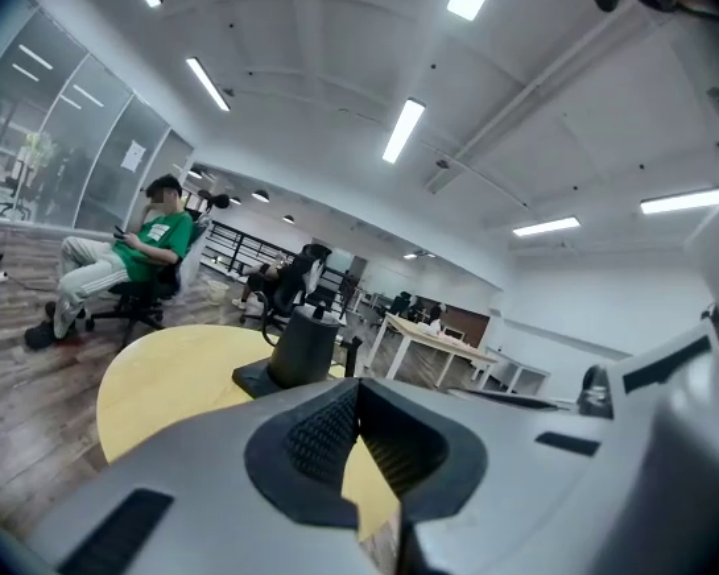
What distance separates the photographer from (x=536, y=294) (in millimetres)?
3807

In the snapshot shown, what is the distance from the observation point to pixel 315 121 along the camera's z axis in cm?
355.9

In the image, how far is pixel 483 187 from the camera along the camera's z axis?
3379 millimetres

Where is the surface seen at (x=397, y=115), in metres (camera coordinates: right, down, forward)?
(0.683, -3.000, 2.758)

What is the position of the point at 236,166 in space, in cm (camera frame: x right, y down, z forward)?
(-294.3, -287.6, 383.0)

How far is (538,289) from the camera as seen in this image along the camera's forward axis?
376.9cm

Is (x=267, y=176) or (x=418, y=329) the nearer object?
(x=418, y=329)

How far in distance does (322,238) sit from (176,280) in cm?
462.6

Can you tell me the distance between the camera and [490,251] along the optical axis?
4589mm

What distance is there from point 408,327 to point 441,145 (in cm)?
325.6

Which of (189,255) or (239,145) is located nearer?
(189,255)

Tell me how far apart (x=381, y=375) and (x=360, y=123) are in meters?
4.440

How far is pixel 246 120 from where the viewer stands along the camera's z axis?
11.998ft

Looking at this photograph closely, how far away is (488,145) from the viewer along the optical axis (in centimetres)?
235.6

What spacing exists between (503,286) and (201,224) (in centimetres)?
615.6

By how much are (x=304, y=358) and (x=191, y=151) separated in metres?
6.296

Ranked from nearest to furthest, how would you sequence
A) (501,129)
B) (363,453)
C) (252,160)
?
(363,453) → (501,129) → (252,160)

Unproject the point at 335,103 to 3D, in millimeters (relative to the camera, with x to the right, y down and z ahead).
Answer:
(-442, -3503, 2916)

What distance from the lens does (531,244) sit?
3.873m

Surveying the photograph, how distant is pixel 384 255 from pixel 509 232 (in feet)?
11.446

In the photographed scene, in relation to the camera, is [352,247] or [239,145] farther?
[352,247]

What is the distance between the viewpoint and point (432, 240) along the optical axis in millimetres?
4427

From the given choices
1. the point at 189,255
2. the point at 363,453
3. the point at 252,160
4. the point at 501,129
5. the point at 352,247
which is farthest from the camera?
the point at 352,247
